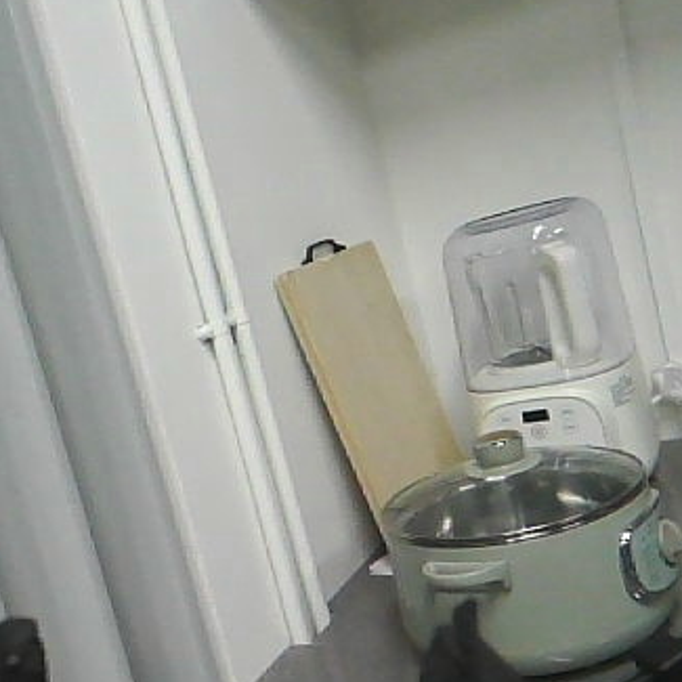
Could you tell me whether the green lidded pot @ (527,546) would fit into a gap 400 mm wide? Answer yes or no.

Yes

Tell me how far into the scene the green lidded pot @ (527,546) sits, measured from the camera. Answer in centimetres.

85.3 cm

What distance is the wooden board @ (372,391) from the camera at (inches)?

49.6 in

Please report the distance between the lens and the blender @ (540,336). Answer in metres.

1.270 m

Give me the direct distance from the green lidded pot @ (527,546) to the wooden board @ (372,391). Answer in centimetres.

43.3 cm

